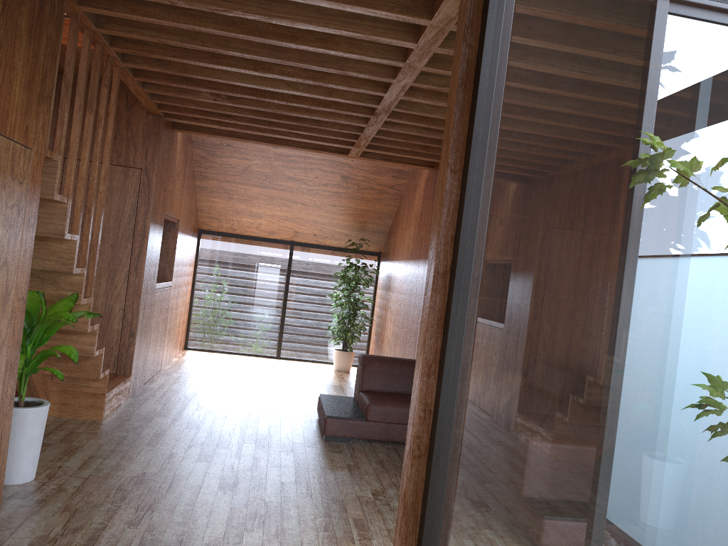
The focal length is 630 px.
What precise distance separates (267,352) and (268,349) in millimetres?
39

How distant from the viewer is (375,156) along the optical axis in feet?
19.1

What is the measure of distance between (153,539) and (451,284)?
171 cm

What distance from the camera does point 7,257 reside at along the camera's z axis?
251cm

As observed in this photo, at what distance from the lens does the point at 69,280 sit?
3527 millimetres

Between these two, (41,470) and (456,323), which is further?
(41,470)

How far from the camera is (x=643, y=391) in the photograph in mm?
981

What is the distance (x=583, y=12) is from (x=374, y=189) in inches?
235

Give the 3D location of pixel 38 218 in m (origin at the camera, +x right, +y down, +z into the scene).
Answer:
(-1.66, -0.29, 3.12)

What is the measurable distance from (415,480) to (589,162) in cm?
124

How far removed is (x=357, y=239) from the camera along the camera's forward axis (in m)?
8.19

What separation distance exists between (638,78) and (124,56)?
11.3 feet

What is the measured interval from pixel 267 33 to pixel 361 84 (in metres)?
0.78

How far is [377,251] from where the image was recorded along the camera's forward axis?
841cm

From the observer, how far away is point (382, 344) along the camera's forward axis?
24.6 ft

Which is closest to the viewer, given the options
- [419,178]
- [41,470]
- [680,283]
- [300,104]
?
[680,283]

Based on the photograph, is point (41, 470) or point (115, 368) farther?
point (115, 368)

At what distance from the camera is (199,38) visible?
329 cm

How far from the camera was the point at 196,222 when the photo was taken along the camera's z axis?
7772 mm

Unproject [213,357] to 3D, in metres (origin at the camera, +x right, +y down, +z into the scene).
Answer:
(-1.96, 0.99, 7.68)

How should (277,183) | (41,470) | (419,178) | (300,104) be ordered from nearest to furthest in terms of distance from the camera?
(41,470) < (300,104) < (419,178) < (277,183)

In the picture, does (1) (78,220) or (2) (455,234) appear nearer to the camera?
(2) (455,234)

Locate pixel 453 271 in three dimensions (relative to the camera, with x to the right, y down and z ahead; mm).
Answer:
(254, -15, 2027)
